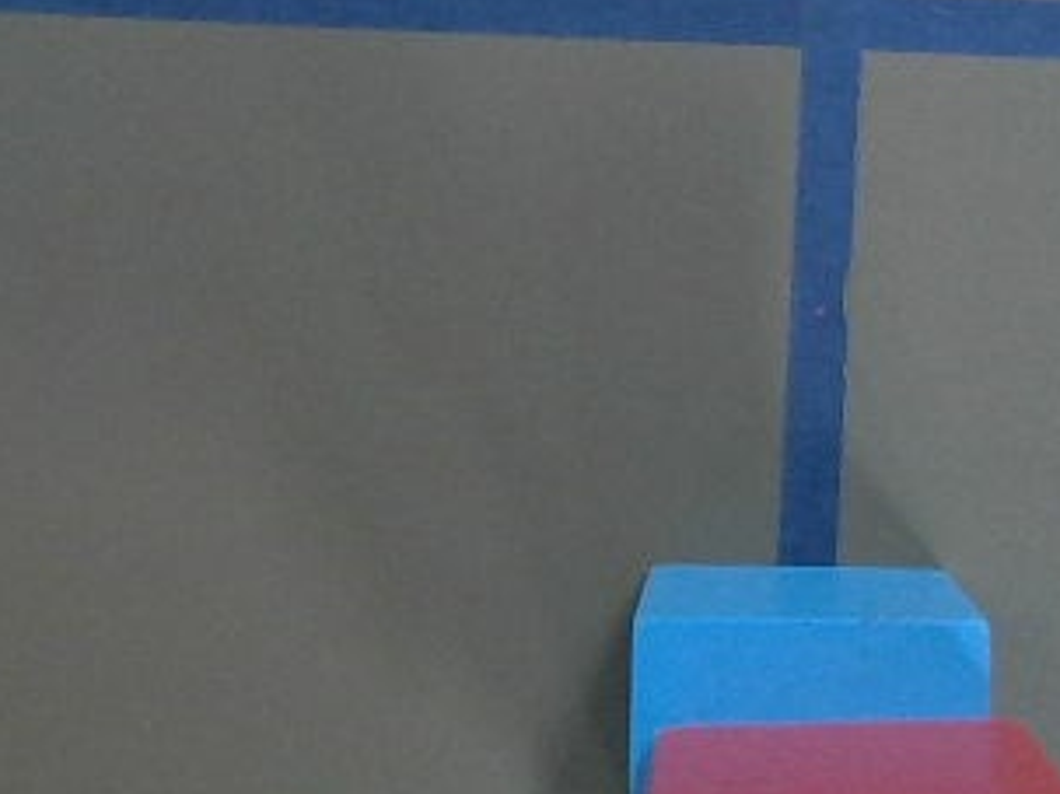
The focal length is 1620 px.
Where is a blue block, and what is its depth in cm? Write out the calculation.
Location: (736, 641)
Endpoints: (634, 698), (991, 686)
Apparent size = √((991 - 634)² + (698 - 686)²) = 357 px
Physical size ≈ 4.8 cm
Depth = focal length · physical size / apparent size = 1620 · 4.8 / 357 = 21.8 cm
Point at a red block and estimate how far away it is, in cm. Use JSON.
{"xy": [792, 778], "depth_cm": 19.9}
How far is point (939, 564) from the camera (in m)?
0.269
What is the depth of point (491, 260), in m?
0.272
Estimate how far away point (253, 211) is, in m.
0.273
